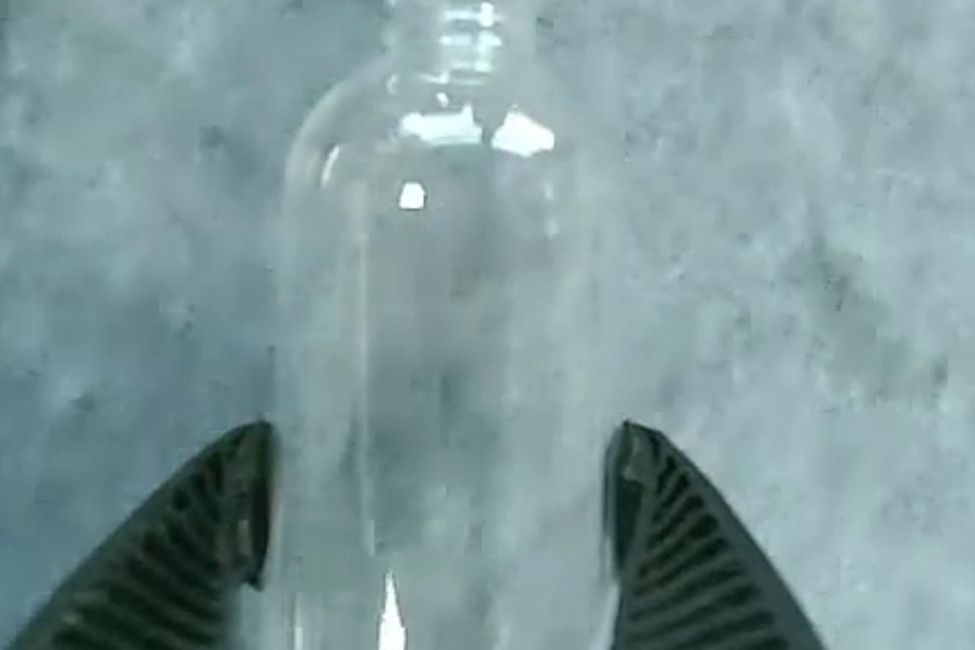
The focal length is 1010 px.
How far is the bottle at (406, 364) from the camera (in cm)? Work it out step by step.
Physical size ≈ 4.2 cm
Endpoints: (278, 356), (587, 376)
Size in pixels = √((587 − 278)² + (376 − 356)²) = 310 px
Distance = focal length × physical size ÷ size in pixels = 1010 × 4.2 ÷ 310 = 13.7 cm
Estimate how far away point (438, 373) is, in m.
0.13
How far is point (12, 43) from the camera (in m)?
0.14
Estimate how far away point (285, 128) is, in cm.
14.5
